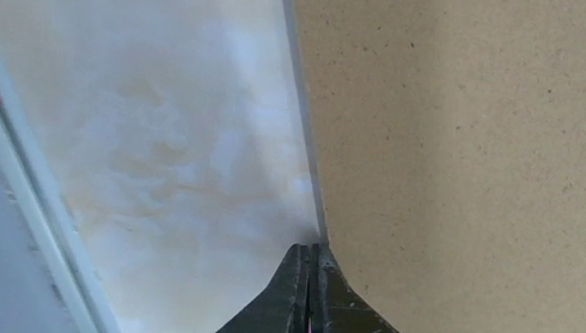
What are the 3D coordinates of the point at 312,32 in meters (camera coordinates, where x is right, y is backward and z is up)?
(0.005, -0.128, 0.032)

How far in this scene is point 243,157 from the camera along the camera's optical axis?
0.14 m

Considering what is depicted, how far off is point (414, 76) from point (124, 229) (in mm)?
97

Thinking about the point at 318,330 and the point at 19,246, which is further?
the point at 19,246

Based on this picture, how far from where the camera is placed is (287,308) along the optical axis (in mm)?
94

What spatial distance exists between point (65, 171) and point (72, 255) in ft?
0.29

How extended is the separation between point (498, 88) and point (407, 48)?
0.96 inches

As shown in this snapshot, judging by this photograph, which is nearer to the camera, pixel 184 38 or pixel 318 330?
pixel 318 330

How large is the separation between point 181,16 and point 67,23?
0.103 ft

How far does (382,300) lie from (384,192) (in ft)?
0.12

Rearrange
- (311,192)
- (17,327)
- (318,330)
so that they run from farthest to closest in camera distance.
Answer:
(17,327)
(311,192)
(318,330)

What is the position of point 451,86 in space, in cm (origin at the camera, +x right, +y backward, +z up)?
(3.9, -12.7, 1.9)

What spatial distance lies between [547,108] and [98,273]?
5.56 inches

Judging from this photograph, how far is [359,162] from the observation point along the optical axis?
0.14m

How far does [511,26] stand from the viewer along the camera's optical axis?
120 mm

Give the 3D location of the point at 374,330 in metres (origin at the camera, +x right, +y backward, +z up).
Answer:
(0.014, -0.084, -0.027)

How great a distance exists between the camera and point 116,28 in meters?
0.14

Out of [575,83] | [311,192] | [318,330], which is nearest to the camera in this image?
[318,330]

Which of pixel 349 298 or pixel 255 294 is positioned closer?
pixel 349 298

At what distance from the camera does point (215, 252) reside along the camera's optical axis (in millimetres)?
157

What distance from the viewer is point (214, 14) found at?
131mm

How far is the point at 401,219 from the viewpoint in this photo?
0.465 feet

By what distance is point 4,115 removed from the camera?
208mm
